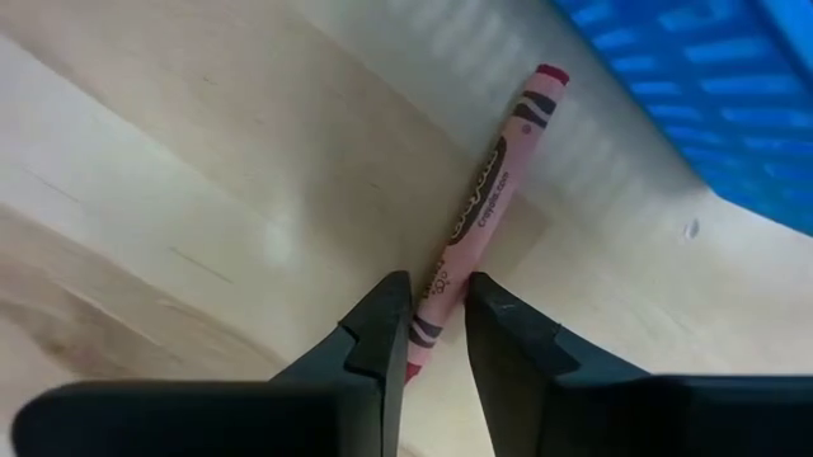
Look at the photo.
Operator: If the camera pans steadily, which direction, left or right, keeps the blue bin at (712,89) in view the longest?
Robot: right
Operator: Relative to the blue bin at (712,89), is steering to the right a move toward or away from it?
Robot: toward
